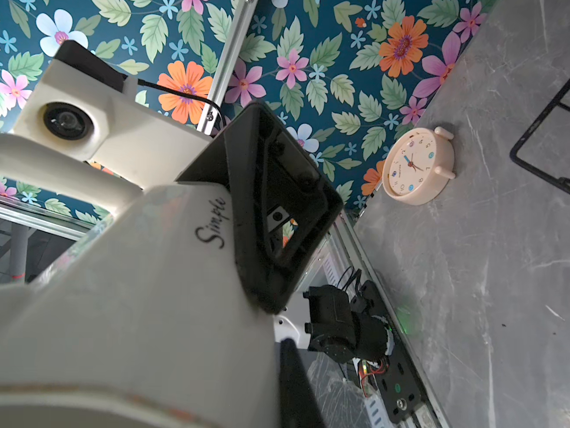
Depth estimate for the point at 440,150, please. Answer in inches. About 18.6 in
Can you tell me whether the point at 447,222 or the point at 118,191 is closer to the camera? The point at 118,191
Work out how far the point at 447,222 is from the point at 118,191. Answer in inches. About 18.7 in
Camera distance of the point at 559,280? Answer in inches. About 12.8 in
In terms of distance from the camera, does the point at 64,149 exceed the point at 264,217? Yes
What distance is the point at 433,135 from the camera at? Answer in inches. About 19.1 in
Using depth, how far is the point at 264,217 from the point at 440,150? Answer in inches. About 17.9 in
